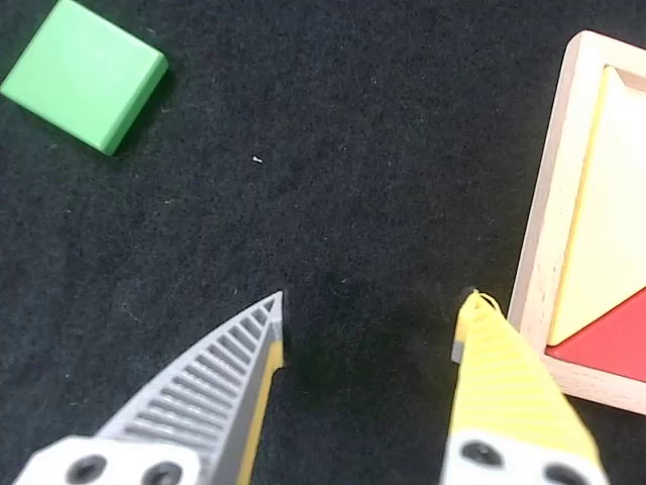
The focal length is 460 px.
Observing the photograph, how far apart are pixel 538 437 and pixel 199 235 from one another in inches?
4.19

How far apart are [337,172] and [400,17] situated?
2.35 inches

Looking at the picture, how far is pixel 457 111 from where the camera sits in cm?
15.9

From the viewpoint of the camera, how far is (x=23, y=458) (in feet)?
0.443

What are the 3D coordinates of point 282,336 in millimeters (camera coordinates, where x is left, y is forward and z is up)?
(8, 117, -26)

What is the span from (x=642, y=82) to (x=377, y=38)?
0.315 feet

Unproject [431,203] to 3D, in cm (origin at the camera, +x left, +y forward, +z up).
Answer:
(-4.0, 15.4, 1.1)

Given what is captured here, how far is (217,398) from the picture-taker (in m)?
0.090

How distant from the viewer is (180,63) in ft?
0.498

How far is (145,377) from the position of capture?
0.461 ft

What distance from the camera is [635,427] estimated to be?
0.503 ft

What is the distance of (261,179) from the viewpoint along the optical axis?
0.492 feet

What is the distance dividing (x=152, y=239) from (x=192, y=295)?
2.1 cm

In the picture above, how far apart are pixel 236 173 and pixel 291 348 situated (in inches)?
2.31

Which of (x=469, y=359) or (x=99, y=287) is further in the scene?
(x=99, y=287)

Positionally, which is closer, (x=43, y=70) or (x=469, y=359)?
(x=469, y=359)

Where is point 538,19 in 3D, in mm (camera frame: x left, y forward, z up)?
(-81, 165, 78)

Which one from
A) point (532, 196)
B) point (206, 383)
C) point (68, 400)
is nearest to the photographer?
point (206, 383)

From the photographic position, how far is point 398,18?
16.1 centimetres

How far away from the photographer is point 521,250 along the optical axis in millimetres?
155

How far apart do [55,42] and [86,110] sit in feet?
0.076

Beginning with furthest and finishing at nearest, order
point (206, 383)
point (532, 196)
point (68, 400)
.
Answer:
point (532, 196), point (68, 400), point (206, 383)

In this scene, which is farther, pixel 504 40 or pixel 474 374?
pixel 504 40
